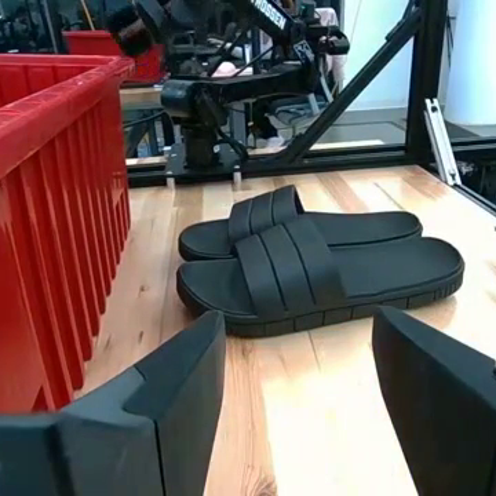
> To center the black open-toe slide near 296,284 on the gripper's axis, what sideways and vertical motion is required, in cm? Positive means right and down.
[1.6, 9.2]
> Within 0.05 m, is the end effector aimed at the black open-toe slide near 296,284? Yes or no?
No
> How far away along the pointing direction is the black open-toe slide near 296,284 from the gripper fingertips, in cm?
23.5
